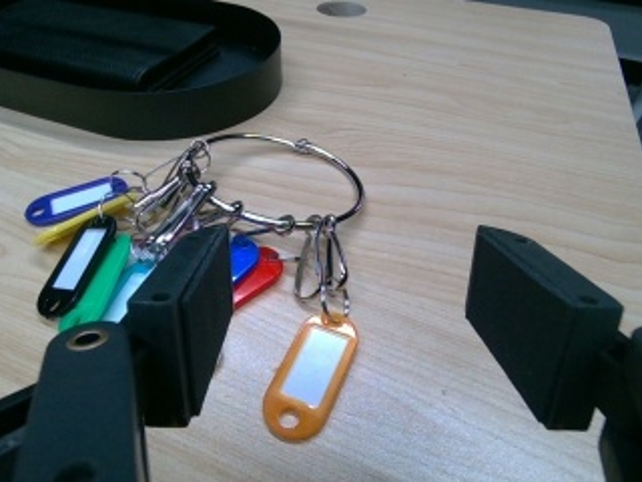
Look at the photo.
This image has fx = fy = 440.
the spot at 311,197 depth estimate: 8.7 in
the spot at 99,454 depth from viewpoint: 1.8 in
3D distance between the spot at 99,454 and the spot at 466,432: 4.8 in
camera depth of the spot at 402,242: 7.9 in
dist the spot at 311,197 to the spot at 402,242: 2.0 in
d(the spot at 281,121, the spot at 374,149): 2.5 in
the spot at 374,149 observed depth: 10.0 in
